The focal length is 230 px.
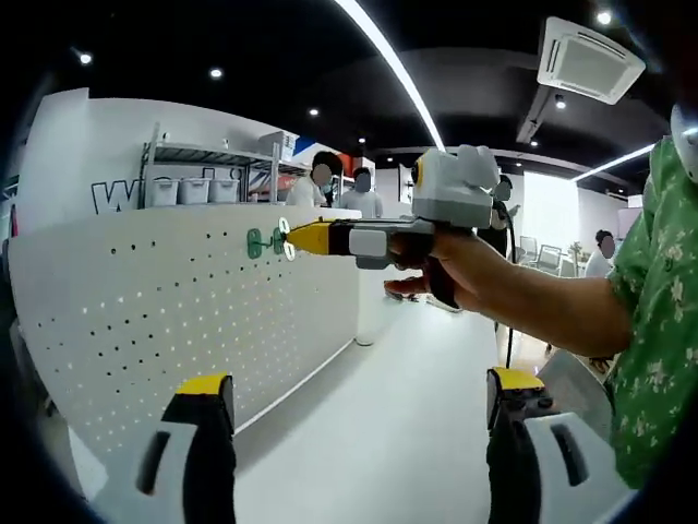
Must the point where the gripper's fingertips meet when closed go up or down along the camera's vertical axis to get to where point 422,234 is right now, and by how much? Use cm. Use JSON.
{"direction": "up", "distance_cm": 7.7}

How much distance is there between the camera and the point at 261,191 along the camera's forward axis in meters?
2.721

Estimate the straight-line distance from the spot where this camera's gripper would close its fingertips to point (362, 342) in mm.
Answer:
554

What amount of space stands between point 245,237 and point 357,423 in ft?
1.207

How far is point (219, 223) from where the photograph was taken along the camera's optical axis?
0.257 metres

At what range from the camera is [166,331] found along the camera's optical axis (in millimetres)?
198

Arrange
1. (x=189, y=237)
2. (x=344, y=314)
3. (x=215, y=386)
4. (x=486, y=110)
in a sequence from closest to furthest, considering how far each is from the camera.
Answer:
(x=215, y=386) → (x=189, y=237) → (x=344, y=314) → (x=486, y=110)

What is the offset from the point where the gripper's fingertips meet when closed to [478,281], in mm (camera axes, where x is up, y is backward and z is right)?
(39, -51, 105)

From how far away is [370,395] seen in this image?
0.433 meters

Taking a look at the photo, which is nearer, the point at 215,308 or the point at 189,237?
the point at 189,237

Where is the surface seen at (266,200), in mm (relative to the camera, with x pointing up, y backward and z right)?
(866, -2718, -1156)

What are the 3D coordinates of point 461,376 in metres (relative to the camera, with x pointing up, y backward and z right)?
(-0.265, -0.480, 0.258)

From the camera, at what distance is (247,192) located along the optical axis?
2.740 metres

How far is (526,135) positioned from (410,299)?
4379mm

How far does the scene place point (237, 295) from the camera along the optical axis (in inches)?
11.73

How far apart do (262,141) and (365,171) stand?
4.861 feet

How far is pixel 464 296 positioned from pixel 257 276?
0.929 ft

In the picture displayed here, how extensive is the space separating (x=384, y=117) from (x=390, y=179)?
94.14 inches

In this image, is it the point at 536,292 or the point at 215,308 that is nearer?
the point at 536,292

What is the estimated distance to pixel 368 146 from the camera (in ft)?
16.357

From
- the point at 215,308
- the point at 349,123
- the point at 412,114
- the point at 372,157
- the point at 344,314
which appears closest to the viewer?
the point at 215,308

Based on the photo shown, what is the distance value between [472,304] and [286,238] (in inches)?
7.42

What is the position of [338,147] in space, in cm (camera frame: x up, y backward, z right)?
(250.9, -436.6, -37.8)

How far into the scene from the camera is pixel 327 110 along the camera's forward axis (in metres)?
3.268

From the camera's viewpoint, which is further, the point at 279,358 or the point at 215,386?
the point at 279,358

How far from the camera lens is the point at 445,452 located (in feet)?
0.890

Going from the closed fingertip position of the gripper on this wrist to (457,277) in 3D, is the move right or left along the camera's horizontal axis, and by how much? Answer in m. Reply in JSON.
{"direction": "right", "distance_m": 0.090}
